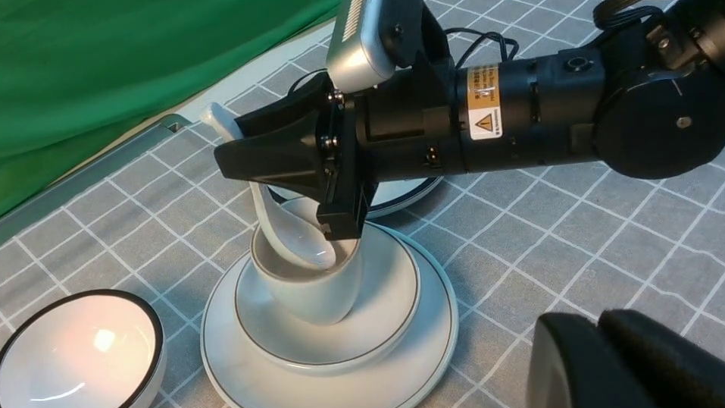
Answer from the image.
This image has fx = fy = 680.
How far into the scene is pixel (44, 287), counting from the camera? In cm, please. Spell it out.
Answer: Fifty-five centimetres.
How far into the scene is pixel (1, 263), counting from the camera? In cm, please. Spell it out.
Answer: Fifty-seven centimetres.
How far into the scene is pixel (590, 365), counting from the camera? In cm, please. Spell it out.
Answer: Ten centimetres.
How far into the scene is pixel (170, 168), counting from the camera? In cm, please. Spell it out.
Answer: Sixty-four centimetres.
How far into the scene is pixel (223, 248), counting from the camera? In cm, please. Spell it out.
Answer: Fifty-six centimetres.
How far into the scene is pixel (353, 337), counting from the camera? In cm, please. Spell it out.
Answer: Forty-six centimetres.
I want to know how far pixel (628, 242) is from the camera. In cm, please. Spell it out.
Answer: Fifty-three centimetres.
